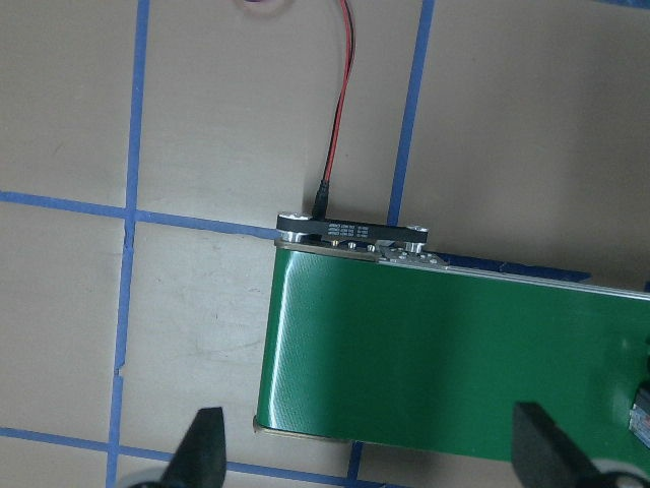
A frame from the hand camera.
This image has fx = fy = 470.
Input: Can you tell how far the point at (569, 137) is from the camera (cm)?
Output: 41.4 centimeters
Input: Guess how far the point at (293, 365) is from the lens. [cm]
Output: 37.5 centimeters
Input: Can you measure the point at (293, 365) to the point at (100, 178) (cm)?
Output: 24.4 centimeters
Input: Calculate the distance from the point at (524, 96) to the point at (10, 279). [cm]
Output: 50.0 centimeters
Input: is the point at (594, 270) closer than 30 centimeters to the camera
Output: nope
